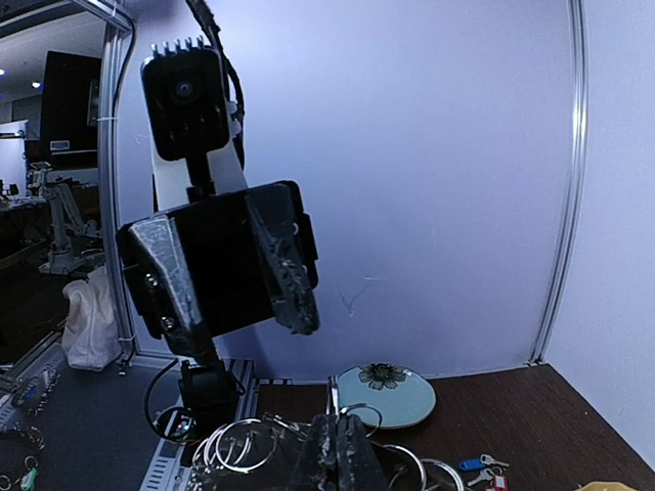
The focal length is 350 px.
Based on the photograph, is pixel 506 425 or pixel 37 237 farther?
pixel 37 237

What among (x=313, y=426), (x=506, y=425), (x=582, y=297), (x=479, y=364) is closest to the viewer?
(x=313, y=426)

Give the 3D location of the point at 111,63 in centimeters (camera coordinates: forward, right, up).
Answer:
(53.0, -43.8, 35.4)

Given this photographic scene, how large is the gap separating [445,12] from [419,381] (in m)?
0.753

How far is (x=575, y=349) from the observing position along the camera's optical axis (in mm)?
648

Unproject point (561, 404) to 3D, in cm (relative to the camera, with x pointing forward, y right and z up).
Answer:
(57.2, 48.8, -34.4)

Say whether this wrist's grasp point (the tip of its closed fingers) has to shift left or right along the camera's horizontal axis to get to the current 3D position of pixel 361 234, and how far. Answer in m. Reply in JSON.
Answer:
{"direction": "right", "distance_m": 0.057}

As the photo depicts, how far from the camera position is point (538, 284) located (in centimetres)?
74.2

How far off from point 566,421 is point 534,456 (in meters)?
0.138

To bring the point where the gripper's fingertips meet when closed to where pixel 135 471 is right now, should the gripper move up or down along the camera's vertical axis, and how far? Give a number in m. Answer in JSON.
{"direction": "down", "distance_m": 0.296}

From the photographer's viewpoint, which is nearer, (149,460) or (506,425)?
(149,460)

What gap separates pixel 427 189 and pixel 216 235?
0.574m

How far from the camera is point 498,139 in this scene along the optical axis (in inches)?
25.66

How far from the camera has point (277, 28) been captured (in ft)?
1.833

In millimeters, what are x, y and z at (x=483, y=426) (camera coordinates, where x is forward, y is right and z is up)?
(545, 283, -342)

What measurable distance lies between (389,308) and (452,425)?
27.8cm

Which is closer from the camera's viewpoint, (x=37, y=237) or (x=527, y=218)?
(x=527, y=218)

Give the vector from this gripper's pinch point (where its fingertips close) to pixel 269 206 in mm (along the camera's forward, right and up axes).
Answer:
(55, -28, 70)

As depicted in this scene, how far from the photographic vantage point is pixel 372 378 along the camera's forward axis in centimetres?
68.1

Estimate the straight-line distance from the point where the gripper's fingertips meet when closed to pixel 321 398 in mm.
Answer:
598

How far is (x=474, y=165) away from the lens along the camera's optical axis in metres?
0.663

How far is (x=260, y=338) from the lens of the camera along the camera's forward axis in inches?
28.37

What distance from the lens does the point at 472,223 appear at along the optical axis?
2.280ft

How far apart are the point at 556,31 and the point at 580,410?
2.773 feet

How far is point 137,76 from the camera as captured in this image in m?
0.556

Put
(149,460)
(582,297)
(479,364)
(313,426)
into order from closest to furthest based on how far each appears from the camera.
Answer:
(313,426) < (149,460) < (582,297) < (479,364)

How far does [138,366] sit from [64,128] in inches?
21.90
